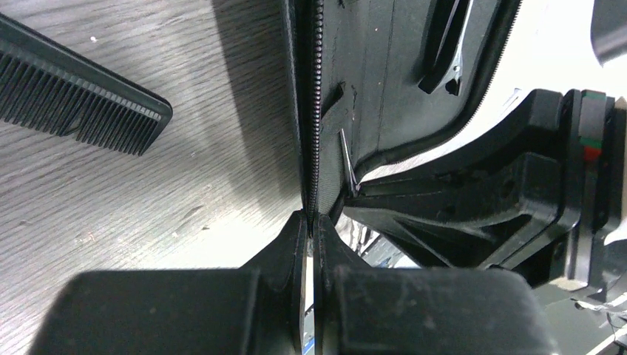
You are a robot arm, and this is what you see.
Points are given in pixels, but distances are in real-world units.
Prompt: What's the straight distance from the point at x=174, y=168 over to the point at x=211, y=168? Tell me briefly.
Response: Around 1.6 centimetres, point to point.

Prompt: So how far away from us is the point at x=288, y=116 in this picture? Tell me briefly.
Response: Close to 15.3 centimetres.

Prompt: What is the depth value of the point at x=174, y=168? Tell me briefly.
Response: It's 11.9 centimetres away.

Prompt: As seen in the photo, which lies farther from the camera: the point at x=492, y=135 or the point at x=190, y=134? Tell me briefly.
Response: The point at x=492, y=135 sits farther back.

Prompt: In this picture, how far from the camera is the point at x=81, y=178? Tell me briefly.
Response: Its depth is about 9.6 centimetres.

